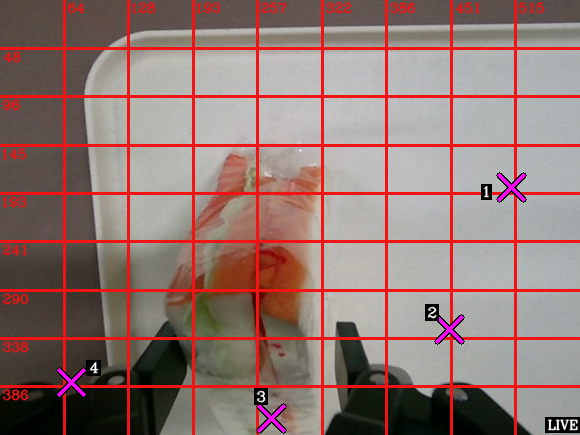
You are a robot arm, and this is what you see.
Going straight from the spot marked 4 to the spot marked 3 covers 11.9 cm.
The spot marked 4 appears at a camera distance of 22.1 cm.
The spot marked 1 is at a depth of 24.0 cm.
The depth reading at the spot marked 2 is 24.0 cm.
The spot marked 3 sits 16.8 cm from the camera.
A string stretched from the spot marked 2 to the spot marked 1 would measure 9.0 cm.
